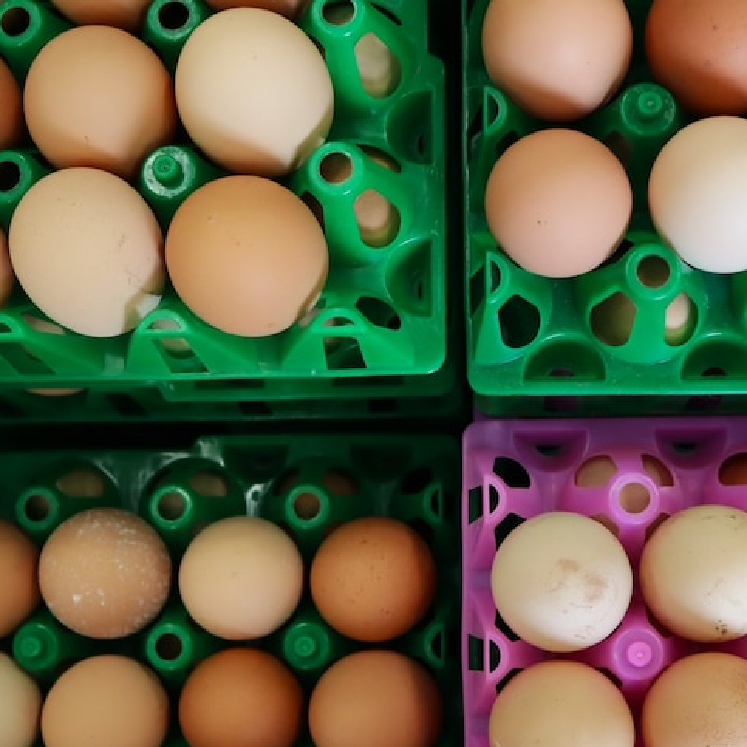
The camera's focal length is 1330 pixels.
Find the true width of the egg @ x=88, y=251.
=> 4.5cm
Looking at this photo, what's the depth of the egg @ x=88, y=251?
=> 34.2cm
